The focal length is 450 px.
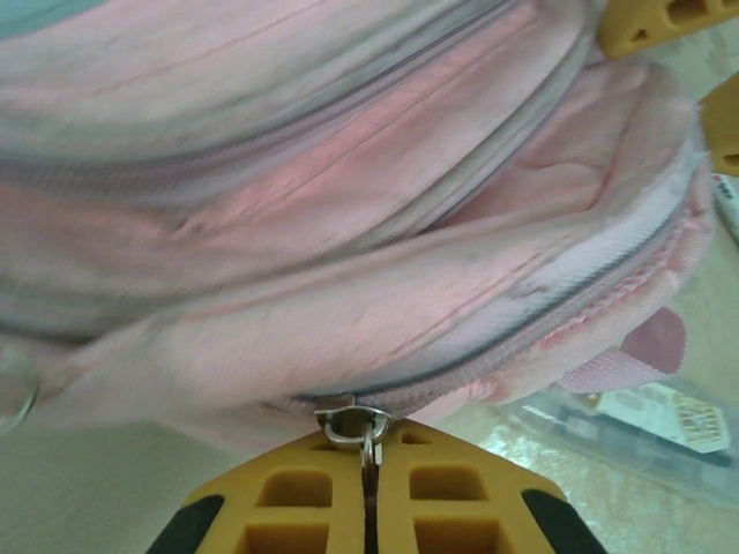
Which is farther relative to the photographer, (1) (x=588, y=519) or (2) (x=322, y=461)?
(1) (x=588, y=519)

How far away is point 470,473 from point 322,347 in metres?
0.031

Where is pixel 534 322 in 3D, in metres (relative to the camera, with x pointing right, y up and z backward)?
(0.033, -0.009, -0.087)

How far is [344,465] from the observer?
7.2 centimetres

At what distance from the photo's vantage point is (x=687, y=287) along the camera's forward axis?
9.44 inches

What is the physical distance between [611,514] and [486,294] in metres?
0.172

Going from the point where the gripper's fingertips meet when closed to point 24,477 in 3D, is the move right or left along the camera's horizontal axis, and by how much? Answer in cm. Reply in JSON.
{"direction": "left", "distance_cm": 11.7}

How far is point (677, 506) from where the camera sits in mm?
202

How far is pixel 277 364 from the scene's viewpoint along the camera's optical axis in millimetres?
79

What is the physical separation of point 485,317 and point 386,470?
0.032 m

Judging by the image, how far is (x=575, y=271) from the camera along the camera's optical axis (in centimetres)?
8.8

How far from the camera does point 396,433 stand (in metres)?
0.084

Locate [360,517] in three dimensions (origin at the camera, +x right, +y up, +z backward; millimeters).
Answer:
(-1, -31, -59)

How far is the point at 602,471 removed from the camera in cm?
19.8

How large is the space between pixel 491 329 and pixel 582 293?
2.2 centimetres

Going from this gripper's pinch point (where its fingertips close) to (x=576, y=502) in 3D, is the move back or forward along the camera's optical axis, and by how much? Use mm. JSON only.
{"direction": "forward", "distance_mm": 99}

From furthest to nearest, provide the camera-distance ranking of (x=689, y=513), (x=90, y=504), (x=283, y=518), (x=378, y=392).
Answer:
(x=689, y=513)
(x=90, y=504)
(x=378, y=392)
(x=283, y=518)

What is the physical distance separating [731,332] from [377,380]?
0.818 feet

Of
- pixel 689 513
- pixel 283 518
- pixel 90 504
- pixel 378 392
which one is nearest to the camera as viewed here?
pixel 283 518

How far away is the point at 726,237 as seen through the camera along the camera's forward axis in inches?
10.10

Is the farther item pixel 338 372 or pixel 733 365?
pixel 733 365

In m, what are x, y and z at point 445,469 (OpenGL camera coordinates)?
(0.013, -0.031, -0.072)

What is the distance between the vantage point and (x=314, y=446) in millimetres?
79

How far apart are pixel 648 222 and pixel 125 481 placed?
0.583ft

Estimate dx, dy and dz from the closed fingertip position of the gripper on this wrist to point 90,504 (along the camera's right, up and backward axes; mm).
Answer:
(-96, -43, -60)

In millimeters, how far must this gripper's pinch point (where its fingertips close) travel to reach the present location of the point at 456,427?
107

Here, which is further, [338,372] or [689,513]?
[689,513]
